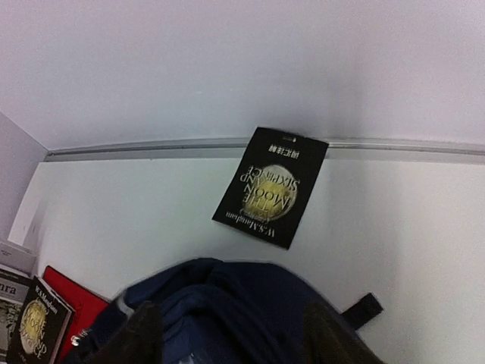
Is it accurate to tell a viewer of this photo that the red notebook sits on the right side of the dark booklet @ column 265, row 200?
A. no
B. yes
A
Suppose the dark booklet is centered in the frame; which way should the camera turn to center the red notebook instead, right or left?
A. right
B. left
B
